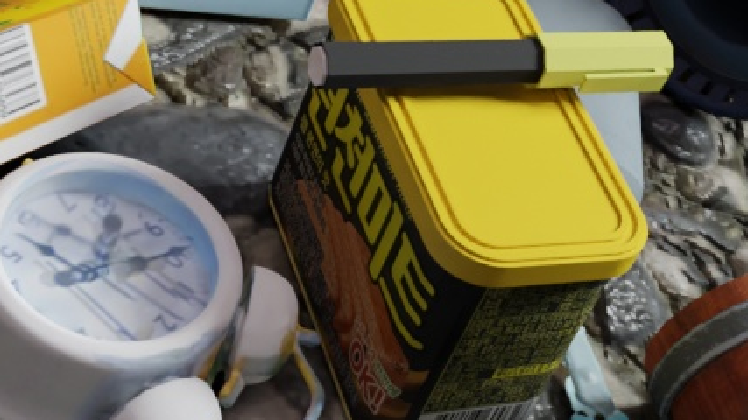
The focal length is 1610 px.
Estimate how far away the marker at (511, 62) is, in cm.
50.6
